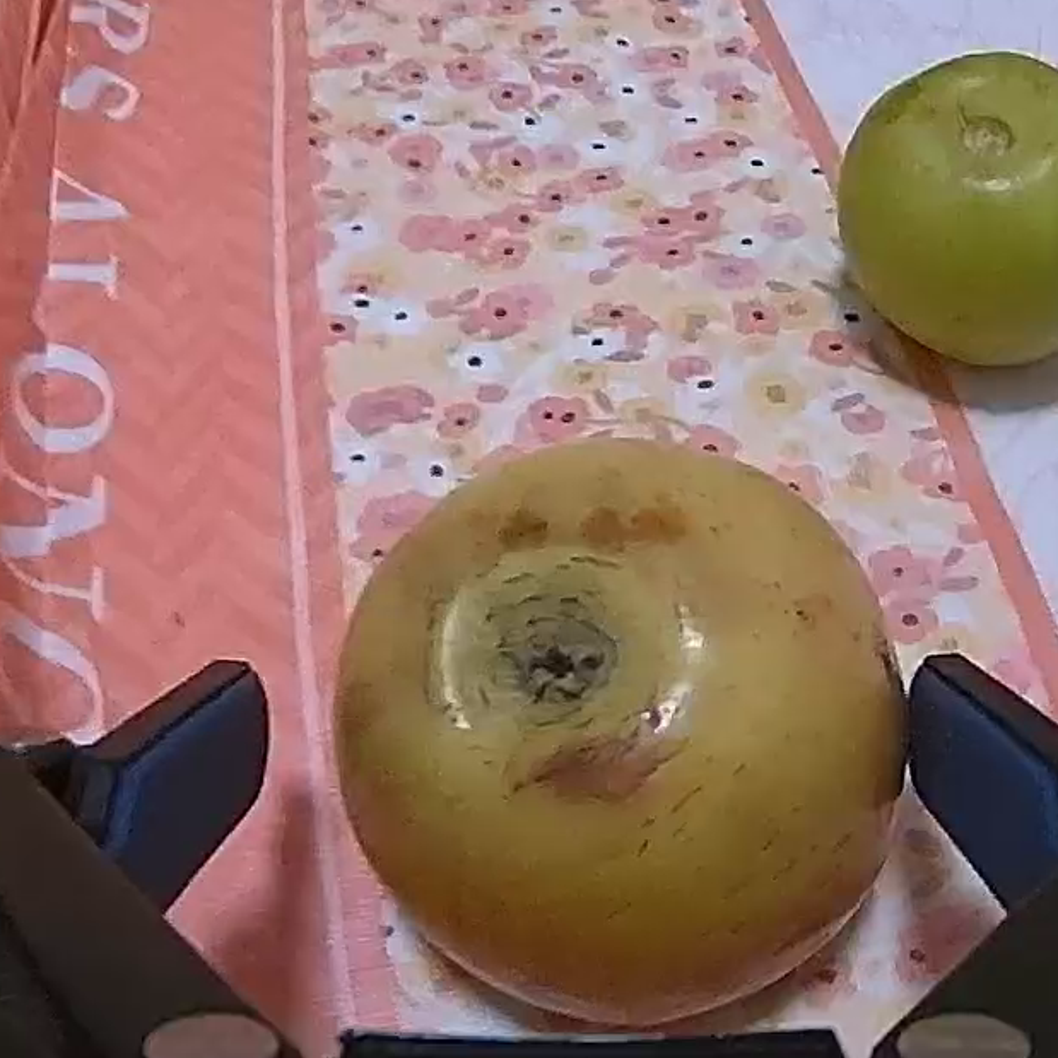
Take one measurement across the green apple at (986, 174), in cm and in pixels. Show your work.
Actual size ≈ 5.3 cm
Edges: (986, 53), (986, 364)
Apparent size = 364 − 53 = 311 px
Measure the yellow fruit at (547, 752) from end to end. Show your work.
Actual size ≈ 6.3 cm
Edges: (351, 813), (888, 648)
Apparent size = √((888 − 351)² + (813 − 648)²) = 562 px
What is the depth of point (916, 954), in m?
0.160
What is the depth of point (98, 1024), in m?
0.063
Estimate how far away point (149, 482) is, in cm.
21.3
